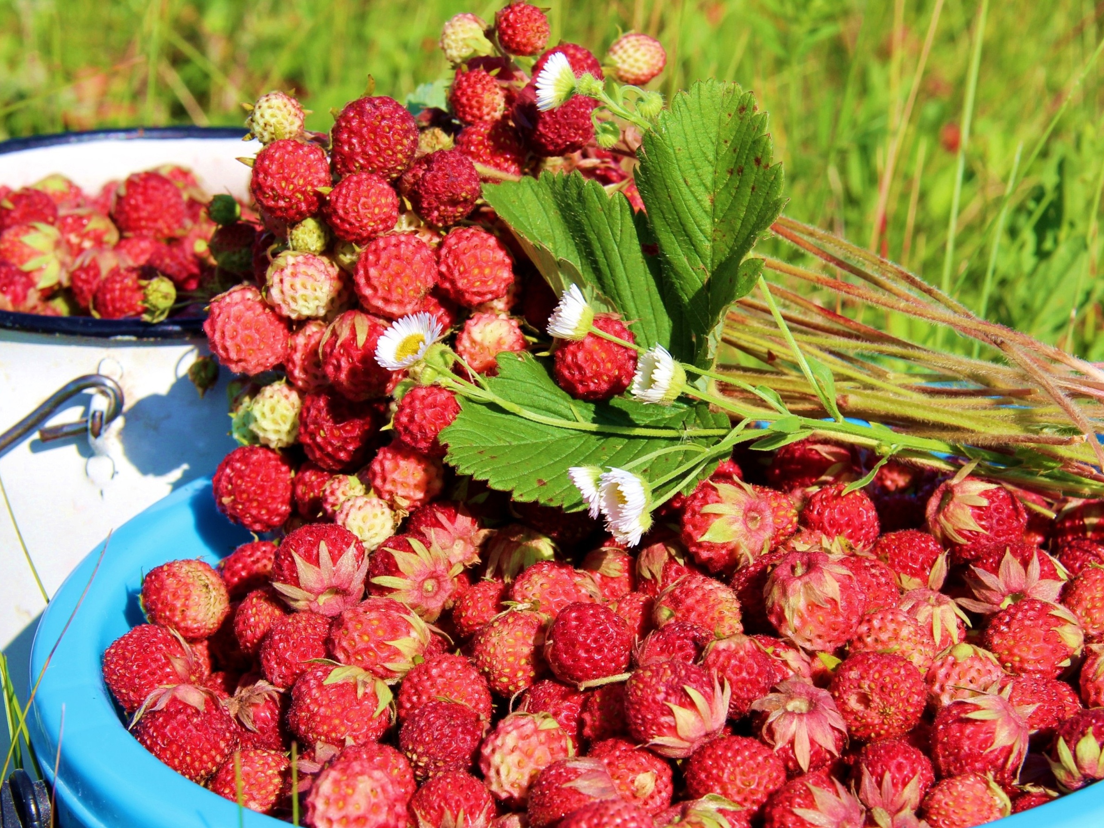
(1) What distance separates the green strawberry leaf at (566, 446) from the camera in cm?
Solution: Approx. 27.7 centimetres
